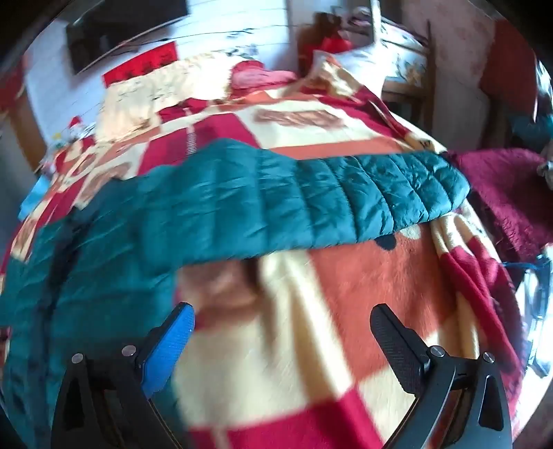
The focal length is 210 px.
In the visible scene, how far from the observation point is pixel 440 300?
6.54 inches

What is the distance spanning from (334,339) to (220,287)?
0.338 ft

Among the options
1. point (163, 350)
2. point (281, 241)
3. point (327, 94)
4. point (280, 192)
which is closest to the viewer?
point (163, 350)

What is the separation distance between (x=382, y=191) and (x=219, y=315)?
217 millimetres

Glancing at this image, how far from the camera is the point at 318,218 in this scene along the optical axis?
0.195m

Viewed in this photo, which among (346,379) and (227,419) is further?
(346,379)

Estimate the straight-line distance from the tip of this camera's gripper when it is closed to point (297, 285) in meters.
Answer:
0.047

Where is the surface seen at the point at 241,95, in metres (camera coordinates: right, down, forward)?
(-0.164, -0.654, 0.756)

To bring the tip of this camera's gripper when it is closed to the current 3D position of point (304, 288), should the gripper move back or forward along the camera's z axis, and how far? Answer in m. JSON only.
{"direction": "forward", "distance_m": 0.044}

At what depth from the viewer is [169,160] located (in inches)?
15.24

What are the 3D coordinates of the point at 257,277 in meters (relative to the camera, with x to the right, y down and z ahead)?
(-0.018, 0.028, 0.177)

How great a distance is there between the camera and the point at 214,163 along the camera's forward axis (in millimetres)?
211

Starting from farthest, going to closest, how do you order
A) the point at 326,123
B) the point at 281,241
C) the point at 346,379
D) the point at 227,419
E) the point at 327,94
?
1. the point at 327,94
2. the point at 326,123
3. the point at 281,241
4. the point at 346,379
5. the point at 227,419

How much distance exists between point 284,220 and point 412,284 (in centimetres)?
14.2

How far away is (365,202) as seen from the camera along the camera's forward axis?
21.0 centimetres

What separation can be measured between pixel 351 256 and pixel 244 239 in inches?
4.02

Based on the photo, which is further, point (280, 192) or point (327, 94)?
point (327, 94)

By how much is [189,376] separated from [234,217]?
13.3 cm

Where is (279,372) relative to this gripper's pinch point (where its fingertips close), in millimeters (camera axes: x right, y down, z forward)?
(0, 54, 3)

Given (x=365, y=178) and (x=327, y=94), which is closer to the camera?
(x=365, y=178)

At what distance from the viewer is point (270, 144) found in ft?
1.204

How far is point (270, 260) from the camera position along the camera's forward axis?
0.191m

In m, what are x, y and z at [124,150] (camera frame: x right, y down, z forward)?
(-0.599, -0.368, 0.607)

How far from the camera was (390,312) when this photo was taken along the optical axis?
90 mm

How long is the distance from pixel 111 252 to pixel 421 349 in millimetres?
248

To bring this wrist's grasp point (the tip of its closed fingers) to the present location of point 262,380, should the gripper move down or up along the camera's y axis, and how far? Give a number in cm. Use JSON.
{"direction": "down", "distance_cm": 5.8}

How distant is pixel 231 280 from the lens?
179 millimetres
